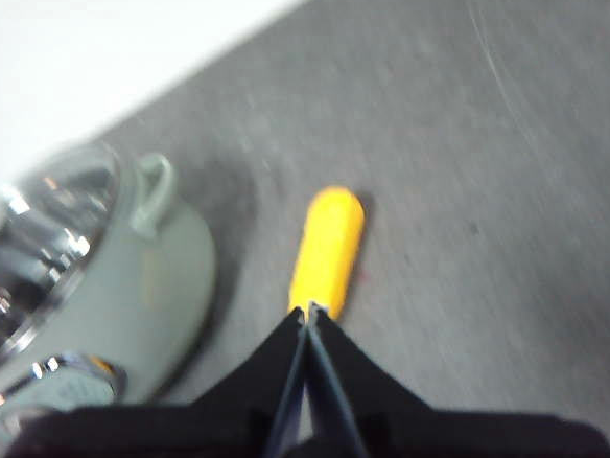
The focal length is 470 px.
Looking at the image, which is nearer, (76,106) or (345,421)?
(345,421)

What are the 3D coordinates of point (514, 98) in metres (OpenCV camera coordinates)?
(0.170, -0.106, 0.380)

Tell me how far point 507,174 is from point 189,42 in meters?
0.555

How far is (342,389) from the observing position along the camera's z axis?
0.085 metres

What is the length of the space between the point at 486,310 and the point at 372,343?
0.080m

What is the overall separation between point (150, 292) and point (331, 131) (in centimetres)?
24.2

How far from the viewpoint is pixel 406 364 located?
309 mm

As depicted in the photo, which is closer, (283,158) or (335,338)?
(335,338)

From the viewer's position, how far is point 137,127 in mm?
735

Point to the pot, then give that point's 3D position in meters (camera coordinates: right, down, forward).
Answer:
(127, 280), at (-0.126, 0.037, 0.339)

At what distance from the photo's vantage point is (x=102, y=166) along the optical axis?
1.299 ft

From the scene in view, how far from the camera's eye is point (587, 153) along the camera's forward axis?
0.323 meters

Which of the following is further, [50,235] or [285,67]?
[285,67]

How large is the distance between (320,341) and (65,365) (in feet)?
0.903

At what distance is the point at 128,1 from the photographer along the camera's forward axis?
66.6cm

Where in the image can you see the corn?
(327, 247)

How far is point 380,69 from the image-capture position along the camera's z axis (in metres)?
0.493

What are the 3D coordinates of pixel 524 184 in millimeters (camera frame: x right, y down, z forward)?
(157, -32, 335)

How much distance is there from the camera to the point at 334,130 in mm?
480
